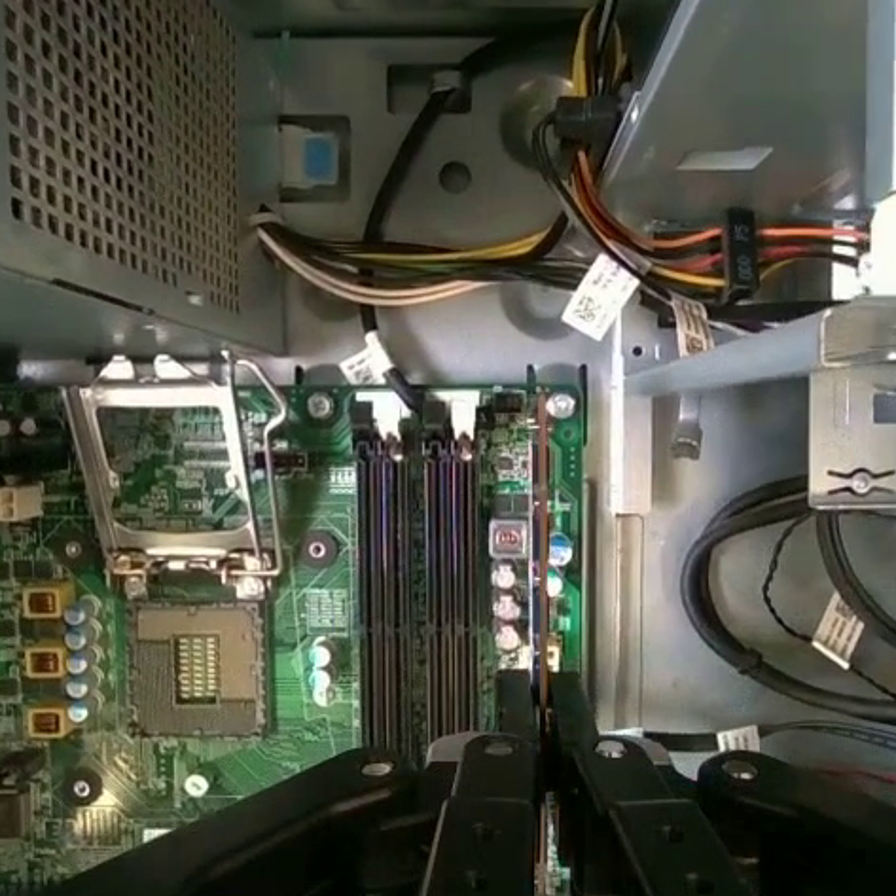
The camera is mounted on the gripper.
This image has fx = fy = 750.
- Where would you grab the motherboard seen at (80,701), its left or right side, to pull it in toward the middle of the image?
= right
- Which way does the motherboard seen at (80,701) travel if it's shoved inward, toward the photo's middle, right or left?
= right
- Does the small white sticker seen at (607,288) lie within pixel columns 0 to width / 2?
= no
